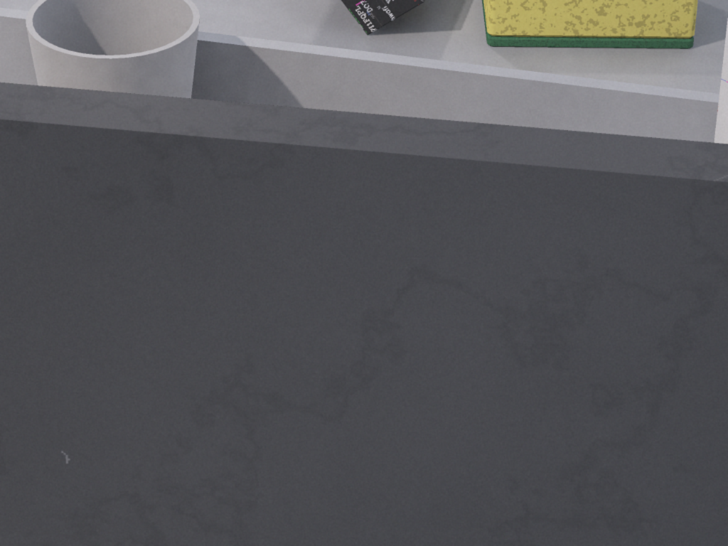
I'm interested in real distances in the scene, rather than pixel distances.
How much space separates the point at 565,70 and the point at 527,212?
0.68m

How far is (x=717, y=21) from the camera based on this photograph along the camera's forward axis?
1.36 m

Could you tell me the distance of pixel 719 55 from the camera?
4.341ft

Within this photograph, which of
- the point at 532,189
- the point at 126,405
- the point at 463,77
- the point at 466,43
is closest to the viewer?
the point at 532,189

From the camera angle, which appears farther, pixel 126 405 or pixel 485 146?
pixel 126 405

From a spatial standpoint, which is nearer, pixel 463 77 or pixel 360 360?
pixel 360 360

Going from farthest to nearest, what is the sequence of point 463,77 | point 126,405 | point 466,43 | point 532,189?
point 466,43 > point 463,77 > point 126,405 > point 532,189

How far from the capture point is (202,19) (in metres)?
1.35

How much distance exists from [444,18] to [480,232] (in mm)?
728

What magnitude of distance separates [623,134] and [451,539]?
48.3 centimetres

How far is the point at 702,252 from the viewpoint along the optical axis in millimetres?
633

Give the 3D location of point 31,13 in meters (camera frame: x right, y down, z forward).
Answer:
(-0.155, -0.121, 1.128)

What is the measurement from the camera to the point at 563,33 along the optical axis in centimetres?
132.1

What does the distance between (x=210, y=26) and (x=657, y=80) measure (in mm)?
248

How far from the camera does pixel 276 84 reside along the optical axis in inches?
46.23

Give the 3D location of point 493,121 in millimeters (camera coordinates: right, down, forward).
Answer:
(62, -72, 1159)

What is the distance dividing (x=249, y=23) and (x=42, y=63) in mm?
251

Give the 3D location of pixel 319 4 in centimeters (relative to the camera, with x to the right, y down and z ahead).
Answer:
(-2.5, -15.1, 136.6)

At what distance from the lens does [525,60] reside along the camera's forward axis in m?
1.31

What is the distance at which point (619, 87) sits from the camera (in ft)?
3.73

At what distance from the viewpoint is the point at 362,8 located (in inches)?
52.22

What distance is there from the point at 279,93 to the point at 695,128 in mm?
201
